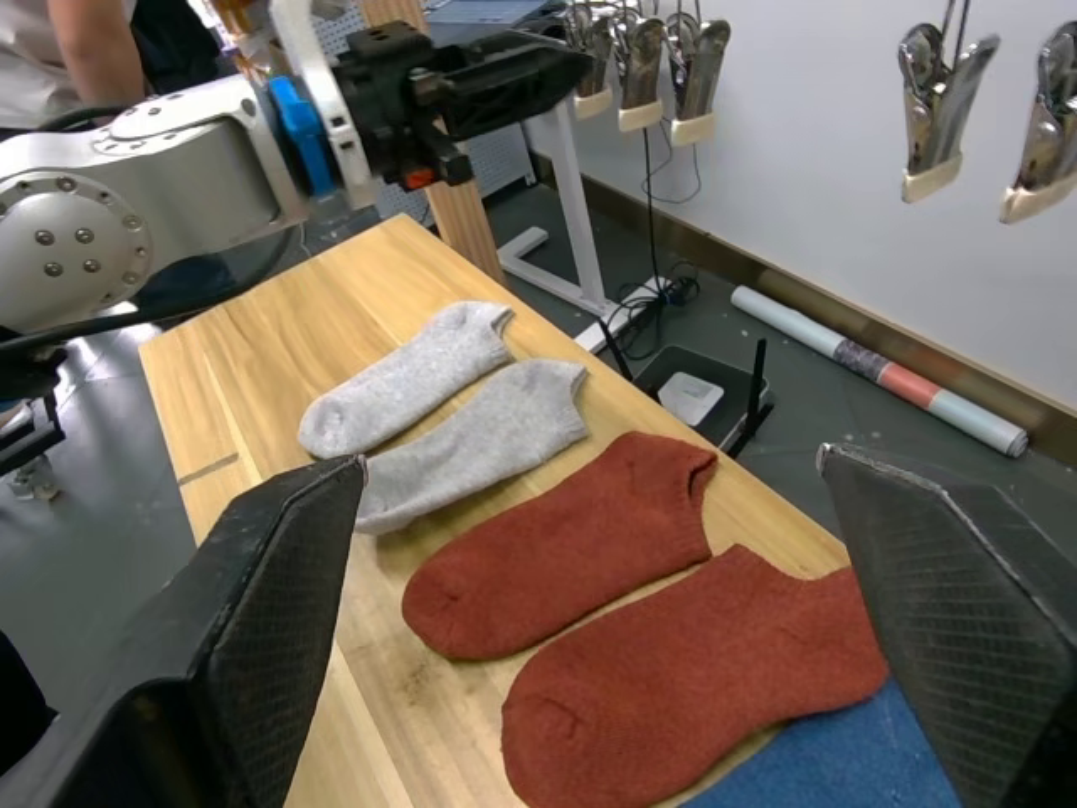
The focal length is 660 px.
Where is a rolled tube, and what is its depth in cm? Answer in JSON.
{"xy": [875, 366], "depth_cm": 117.1}
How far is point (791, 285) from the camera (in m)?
1.330
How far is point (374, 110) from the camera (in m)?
0.269
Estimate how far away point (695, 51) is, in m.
0.259
